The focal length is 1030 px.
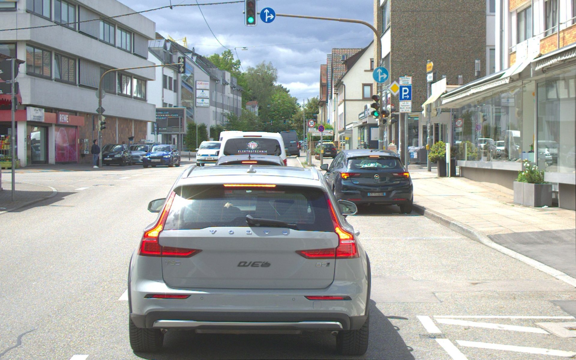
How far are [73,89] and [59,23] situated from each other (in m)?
4.64

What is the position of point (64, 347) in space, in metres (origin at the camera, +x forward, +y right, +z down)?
(8.32, -1.79, 1.38)

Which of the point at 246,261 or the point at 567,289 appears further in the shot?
the point at 567,289

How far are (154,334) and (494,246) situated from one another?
10.1 meters

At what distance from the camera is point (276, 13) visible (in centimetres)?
3766

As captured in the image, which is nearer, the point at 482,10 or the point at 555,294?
the point at 555,294

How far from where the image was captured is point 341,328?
7135 mm

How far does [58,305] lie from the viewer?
419 inches

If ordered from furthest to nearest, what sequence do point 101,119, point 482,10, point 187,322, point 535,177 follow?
point 101,119 → point 482,10 → point 535,177 → point 187,322

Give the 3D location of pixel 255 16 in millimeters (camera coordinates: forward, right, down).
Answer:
(37517, -1114, -5813)

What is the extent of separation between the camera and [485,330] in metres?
9.45

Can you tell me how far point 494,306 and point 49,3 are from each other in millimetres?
57906

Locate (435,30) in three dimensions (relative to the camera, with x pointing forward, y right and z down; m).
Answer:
(54.57, 7.94, -7.69)

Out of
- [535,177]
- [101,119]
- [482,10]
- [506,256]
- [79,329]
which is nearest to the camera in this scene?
[79,329]

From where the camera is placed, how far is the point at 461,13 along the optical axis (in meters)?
54.5

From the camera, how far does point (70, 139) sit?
6649cm

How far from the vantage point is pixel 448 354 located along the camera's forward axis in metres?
8.29

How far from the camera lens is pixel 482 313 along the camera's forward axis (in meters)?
10.4

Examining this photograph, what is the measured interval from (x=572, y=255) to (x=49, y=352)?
9.18m

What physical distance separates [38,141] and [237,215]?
54.6 meters

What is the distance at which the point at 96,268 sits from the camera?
13.8 meters

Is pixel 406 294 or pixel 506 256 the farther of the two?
pixel 506 256

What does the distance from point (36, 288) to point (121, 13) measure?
66.8 m
